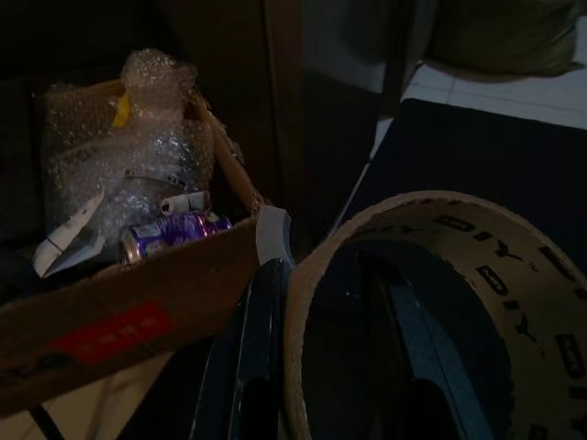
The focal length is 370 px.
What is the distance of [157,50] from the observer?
46.9 centimetres

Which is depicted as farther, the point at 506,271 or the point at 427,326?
the point at 506,271

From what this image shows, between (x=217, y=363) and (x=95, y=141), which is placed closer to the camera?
(x=217, y=363)

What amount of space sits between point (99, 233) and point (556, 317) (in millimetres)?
360

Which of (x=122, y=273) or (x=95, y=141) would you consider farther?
(x=95, y=141)

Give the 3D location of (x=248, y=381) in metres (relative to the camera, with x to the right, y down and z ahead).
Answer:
(-0.008, 0.029, 0.065)

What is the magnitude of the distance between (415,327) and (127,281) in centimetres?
27.5

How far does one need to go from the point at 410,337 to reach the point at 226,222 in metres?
0.308

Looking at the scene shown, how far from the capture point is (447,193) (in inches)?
3.72

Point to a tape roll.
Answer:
(431, 275)

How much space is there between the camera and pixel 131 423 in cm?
74.0

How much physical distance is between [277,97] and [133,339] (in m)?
0.431

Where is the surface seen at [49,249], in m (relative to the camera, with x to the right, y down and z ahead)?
(-0.223, 0.032, 0.341)

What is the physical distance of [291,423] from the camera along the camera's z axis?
0.068 meters

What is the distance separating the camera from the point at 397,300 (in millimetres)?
80

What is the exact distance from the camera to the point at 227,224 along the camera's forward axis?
0.365 meters

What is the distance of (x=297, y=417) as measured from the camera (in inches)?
2.62

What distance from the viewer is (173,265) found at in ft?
1.012
